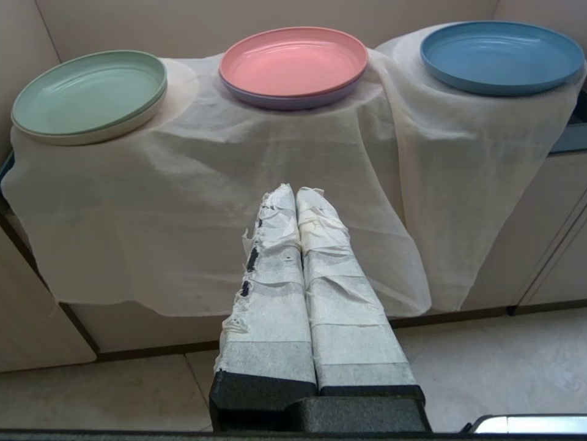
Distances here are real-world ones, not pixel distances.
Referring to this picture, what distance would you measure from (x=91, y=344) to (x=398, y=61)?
704 mm

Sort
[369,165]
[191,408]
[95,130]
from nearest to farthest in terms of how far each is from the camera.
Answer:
[95,130], [369,165], [191,408]

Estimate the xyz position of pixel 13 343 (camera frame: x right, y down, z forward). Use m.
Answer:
(-0.508, 0.224, 0.674)

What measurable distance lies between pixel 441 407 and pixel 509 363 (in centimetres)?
16.6

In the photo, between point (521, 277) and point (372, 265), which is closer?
point (372, 265)

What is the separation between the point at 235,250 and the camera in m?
0.478

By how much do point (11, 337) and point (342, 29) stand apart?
2.672ft

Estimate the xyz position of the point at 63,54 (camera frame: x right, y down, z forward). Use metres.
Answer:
(-0.417, -0.302, 0.691)

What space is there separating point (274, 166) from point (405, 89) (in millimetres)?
203

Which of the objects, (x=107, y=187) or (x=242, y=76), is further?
(x=242, y=76)

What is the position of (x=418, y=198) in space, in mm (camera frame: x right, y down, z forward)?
(163, -29, 540)

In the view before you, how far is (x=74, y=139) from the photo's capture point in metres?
0.437

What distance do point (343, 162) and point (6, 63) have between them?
1.594 feet

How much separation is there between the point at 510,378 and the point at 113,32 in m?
0.949

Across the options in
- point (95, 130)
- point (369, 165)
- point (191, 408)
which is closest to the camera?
point (95, 130)

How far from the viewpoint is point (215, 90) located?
525 mm

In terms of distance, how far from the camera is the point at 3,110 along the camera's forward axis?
50.5 cm

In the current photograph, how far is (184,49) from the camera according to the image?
720 millimetres

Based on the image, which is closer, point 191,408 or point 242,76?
point 242,76

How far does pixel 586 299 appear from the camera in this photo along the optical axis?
0.821m

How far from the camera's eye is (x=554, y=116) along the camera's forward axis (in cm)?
50.6

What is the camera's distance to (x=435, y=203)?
55.0 centimetres

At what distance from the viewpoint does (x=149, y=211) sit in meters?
0.457
